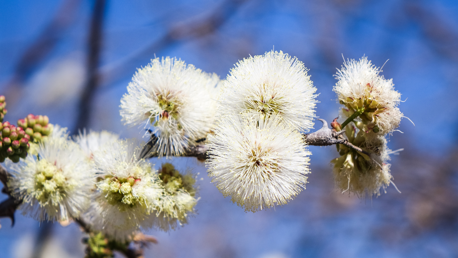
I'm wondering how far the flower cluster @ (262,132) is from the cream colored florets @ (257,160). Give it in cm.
0.5 cm
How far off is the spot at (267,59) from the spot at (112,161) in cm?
3.7 cm
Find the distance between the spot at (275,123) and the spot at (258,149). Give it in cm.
0.6 cm
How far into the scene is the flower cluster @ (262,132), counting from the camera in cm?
6.0 cm
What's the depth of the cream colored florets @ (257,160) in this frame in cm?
6.2 cm
